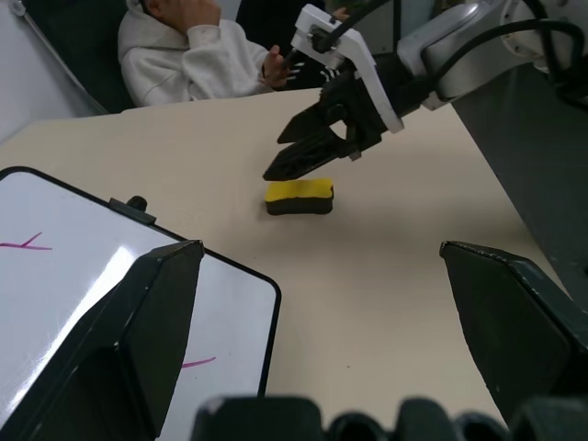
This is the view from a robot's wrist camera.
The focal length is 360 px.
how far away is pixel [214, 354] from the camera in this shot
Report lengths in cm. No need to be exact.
roughly 20cm
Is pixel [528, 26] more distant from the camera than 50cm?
no
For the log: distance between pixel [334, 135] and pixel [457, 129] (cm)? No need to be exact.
roughly 26cm
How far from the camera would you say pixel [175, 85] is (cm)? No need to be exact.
roughly 98cm
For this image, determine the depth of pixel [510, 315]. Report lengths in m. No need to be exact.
roughly 0.07m
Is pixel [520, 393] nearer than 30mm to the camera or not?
no
